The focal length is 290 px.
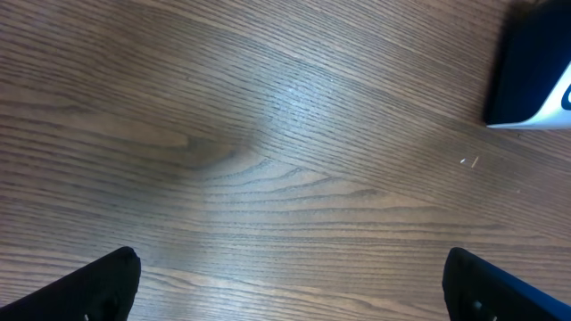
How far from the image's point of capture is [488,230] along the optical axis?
348 mm

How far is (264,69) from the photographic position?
0.242 m

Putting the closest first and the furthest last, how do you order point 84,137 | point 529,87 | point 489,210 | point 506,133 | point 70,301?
1. point 70,301
2. point 84,137
3. point 529,87
4. point 506,133
5. point 489,210

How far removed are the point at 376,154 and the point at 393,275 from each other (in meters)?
0.145

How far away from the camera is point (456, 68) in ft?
0.936

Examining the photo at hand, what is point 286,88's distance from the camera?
0.250 m

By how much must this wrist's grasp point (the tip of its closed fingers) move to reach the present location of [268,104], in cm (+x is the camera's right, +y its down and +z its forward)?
(-1.4, -8.2, 15.5)

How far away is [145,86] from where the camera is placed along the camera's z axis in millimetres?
224

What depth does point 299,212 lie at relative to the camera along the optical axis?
28.1 centimetres

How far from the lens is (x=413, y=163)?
29.9cm

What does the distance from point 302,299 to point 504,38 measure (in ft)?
1.113

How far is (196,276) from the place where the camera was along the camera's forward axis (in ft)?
0.887

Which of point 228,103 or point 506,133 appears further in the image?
point 506,133

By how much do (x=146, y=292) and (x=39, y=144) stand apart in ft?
0.501

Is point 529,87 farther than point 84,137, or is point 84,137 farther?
point 529,87

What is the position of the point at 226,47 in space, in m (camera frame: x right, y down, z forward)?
(-0.048, -0.091, 0.231)

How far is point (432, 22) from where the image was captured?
0.879 ft

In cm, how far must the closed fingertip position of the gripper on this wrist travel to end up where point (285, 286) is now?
22.2

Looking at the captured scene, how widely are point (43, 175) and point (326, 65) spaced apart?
0.799ft

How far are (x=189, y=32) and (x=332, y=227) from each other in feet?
0.715

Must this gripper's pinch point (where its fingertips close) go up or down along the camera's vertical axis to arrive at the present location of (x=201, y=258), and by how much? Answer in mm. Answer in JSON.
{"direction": "down", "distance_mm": 56}

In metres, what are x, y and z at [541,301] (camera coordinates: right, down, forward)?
(0.057, 0.031, 0.064)

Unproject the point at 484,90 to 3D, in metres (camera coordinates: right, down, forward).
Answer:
(0.206, -0.074, 0.299)

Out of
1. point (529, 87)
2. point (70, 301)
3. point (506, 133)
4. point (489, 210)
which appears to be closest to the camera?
point (70, 301)

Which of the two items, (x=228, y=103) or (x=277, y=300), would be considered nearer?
(x=228, y=103)

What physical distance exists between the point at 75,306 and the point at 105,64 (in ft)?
0.660

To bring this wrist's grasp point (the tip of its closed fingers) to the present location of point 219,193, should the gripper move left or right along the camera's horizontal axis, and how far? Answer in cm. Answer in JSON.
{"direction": "left", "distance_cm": 5.8}
